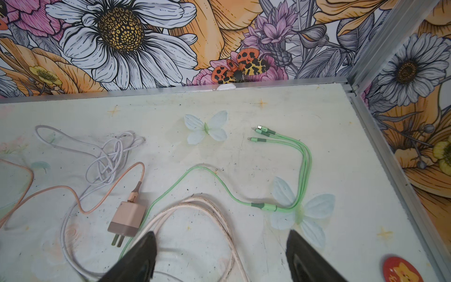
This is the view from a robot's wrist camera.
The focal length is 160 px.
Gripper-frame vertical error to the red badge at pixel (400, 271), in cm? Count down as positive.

15.1

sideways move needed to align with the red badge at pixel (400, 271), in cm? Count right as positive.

25.0

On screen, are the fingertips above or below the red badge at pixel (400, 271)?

above

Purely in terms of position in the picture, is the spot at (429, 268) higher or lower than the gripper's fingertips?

lower

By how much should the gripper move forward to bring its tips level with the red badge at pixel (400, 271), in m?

0.059

